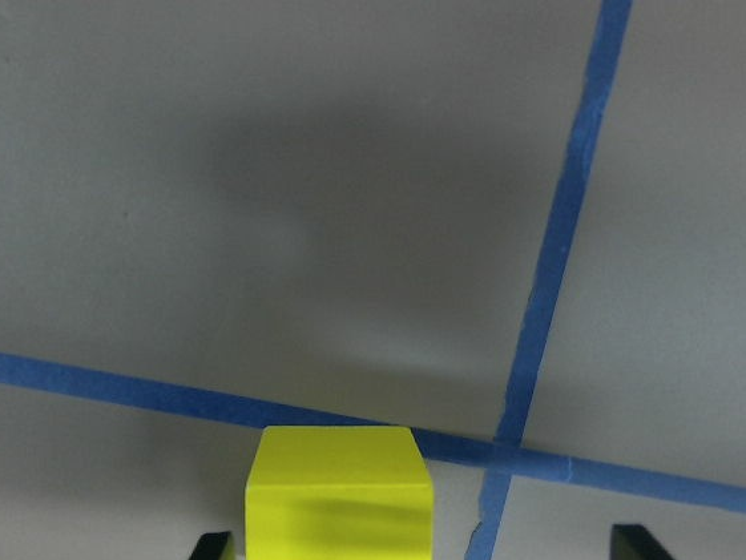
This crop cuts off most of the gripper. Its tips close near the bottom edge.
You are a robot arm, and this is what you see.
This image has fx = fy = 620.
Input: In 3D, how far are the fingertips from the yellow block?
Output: 21 mm.
